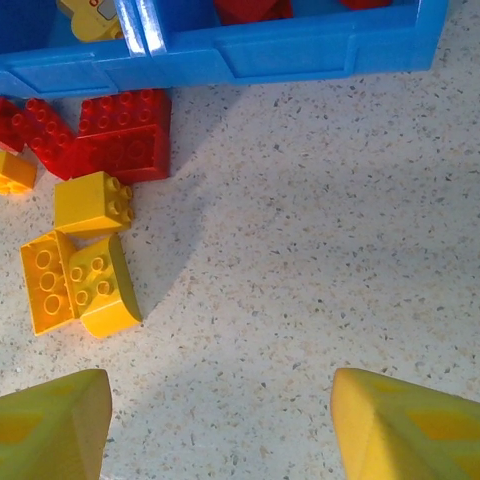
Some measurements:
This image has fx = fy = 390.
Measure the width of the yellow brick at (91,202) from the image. 4.7 centimetres.
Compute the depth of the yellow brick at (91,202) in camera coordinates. 24.6 centimetres.
